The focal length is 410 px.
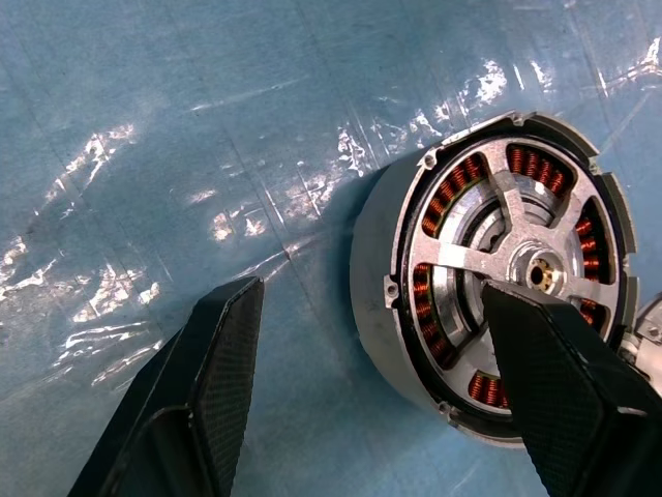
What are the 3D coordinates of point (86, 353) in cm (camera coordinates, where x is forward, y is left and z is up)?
(9.8, 5.8, -2.5)

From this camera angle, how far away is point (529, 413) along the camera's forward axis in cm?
8.2

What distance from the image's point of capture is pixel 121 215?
0.101 meters

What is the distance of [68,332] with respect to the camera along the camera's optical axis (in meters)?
0.096

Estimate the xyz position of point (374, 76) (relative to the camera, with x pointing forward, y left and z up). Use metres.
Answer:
(0.135, -0.016, 0.058)

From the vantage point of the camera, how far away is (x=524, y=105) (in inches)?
6.47

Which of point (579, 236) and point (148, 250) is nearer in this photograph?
point (148, 250)

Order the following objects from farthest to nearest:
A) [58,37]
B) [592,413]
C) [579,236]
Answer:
[579,236], [58,37], [592,413]

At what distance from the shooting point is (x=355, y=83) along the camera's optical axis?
0.430ft

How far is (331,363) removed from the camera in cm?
12.5

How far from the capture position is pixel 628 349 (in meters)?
0.126

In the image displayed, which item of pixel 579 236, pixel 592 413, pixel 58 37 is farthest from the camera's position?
pixel 579 236

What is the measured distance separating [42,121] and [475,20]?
0.151 m

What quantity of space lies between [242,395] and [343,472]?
2.40 inches

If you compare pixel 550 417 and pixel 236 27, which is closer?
pixel 550 417

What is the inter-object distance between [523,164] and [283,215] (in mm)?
73

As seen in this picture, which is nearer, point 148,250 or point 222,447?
point 222,447

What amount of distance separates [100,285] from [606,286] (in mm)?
144

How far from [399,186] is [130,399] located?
78 mm

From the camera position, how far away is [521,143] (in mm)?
118

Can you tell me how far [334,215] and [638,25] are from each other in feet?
0.655

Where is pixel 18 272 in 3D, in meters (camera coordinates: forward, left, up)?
(0.092, 0.071, -0.005)

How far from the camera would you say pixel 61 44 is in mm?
97
